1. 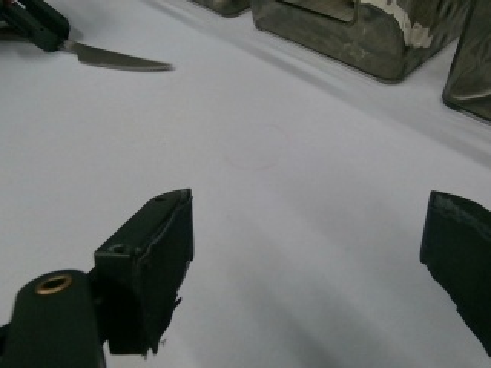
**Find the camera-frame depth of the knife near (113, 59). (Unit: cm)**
~30 centimetres

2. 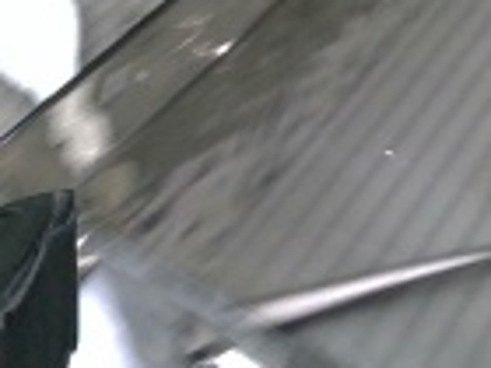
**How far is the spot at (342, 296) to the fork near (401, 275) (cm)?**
~2 centimetres

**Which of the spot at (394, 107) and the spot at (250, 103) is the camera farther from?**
the spot at (394, 107)

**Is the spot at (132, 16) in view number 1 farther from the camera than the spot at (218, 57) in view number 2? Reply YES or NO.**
YES

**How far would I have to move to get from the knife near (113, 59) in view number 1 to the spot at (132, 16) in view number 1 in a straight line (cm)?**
~9 centimetres

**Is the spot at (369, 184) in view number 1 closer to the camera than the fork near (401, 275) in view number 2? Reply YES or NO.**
YES

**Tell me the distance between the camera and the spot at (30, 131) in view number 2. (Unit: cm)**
~20 centimetres

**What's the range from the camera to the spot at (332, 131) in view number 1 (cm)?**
~20 centimetres

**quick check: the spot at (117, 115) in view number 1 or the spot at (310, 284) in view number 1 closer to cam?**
the spot at (310, 284) in view number 1

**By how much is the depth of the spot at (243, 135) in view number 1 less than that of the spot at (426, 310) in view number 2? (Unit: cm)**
3 centimetres

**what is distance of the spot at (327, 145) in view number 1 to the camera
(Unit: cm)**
~19 centimetres

